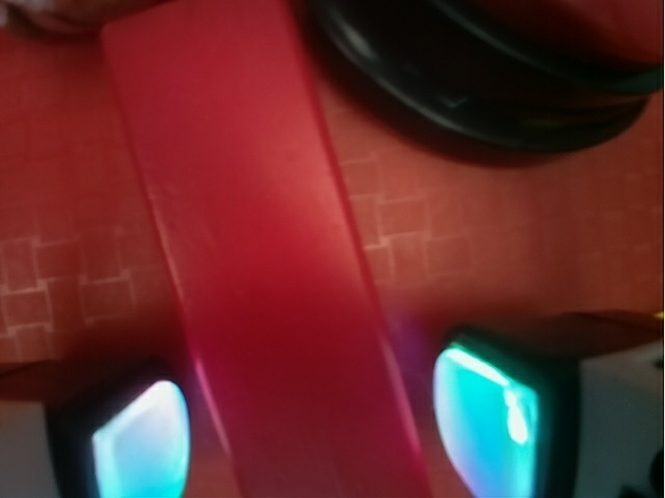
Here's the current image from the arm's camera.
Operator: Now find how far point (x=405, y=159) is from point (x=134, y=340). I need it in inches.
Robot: 2.6 in
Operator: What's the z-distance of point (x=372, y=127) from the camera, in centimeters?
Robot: 6.9 cm
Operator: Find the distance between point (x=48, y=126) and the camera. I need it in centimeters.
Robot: 6.2 cm
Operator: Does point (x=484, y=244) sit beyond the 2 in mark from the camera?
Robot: yes
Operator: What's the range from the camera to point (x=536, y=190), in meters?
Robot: 0.073 m
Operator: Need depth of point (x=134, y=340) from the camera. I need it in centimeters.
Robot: 6.6 cm
